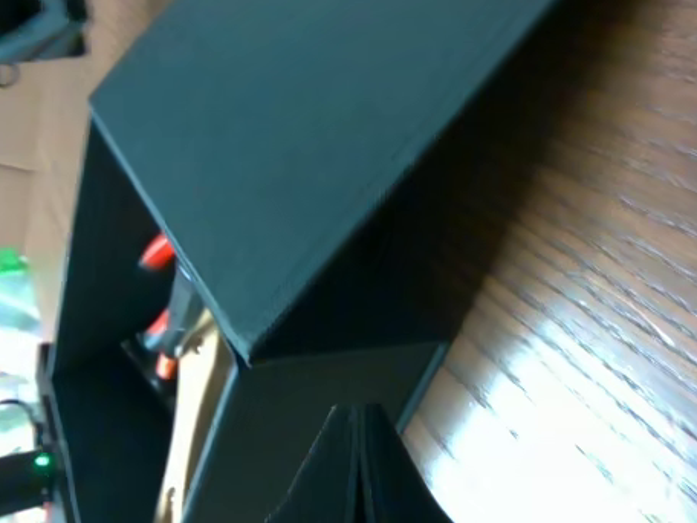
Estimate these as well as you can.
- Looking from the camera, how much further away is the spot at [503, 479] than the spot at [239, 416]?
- 0.022 m
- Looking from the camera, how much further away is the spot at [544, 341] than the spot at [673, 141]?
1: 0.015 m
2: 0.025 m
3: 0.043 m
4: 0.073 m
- 2
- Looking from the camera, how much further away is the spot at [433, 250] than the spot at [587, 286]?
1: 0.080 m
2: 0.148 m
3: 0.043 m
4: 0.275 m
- 3
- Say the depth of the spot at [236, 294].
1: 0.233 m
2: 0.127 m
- 2
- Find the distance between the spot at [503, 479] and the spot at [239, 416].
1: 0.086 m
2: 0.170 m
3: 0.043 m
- 1
